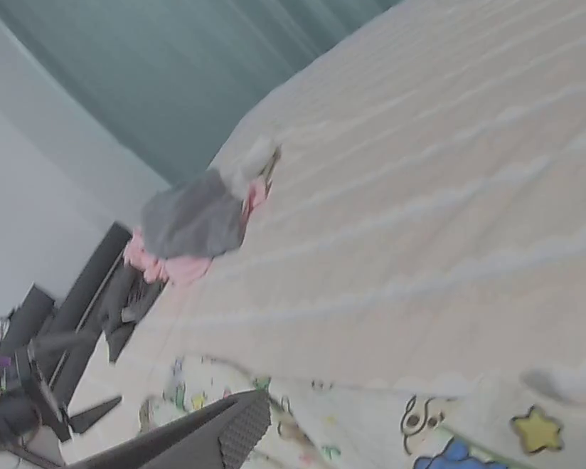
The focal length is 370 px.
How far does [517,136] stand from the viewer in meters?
0.248

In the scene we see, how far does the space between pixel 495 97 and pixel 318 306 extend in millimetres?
261

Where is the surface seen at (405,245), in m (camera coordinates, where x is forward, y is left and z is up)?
(0.284, -0.087, -0.009)

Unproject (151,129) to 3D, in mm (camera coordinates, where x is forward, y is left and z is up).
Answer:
(2438, 954, 653)

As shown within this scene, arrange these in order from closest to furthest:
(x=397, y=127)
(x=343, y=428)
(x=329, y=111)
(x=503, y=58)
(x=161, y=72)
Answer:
1. (x=343, y=428)
2. (x=503, y=58)
3. (x=397, y=127)
4. (x=329, y=111)
5. (x=161, y=72)

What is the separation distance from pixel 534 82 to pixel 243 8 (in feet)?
5.449

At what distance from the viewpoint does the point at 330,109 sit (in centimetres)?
71.3

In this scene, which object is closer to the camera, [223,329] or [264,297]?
[264,297]

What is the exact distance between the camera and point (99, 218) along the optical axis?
2.537 meters

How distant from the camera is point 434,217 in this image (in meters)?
0.274

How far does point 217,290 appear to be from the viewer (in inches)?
21.96

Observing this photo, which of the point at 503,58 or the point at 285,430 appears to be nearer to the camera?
the point at 285,430

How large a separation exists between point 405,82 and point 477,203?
1.083 ft

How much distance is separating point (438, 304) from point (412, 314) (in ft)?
0.068

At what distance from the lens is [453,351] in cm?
19.4

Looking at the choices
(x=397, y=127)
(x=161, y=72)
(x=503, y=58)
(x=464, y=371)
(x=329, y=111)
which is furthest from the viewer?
(x=161, y=72)

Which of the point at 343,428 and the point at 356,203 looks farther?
the point at 356,203

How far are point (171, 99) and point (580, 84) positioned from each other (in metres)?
2.283

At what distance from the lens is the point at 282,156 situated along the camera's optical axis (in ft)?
2.403

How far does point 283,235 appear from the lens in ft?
1.589

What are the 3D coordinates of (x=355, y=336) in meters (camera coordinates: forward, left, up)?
(0.271, -0.044, -0.077)

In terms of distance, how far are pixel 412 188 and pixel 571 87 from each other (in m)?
0.168

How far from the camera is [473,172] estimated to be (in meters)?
0.265
